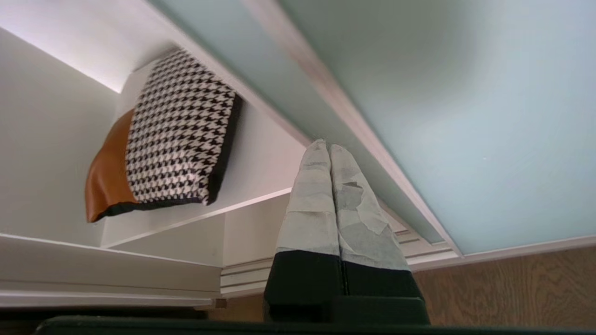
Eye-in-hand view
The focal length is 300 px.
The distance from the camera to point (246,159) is 578 millimeters.
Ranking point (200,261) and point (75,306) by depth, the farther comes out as point (200,261).
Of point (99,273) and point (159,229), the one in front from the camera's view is point (159,229).
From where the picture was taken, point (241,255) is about 1086 millimeters away.
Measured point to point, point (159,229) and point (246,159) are 273 millimeters apart.
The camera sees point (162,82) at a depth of 633 millimeters.
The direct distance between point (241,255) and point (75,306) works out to 490 millimeters.
